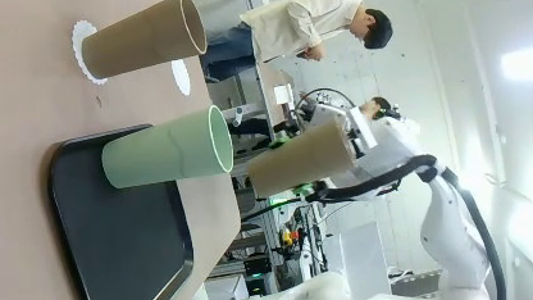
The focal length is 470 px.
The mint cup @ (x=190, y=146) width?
approx. 70 mm
